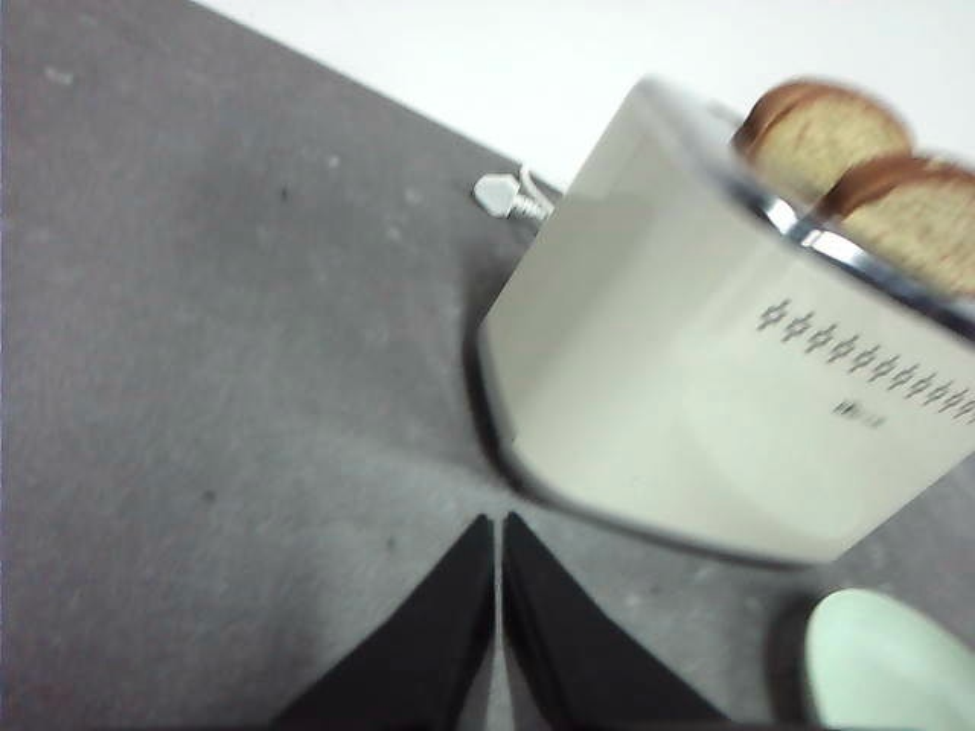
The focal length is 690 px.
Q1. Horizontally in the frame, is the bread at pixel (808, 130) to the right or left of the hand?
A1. right

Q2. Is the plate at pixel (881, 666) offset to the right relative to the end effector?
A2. yes

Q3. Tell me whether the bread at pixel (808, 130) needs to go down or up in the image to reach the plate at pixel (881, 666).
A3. down

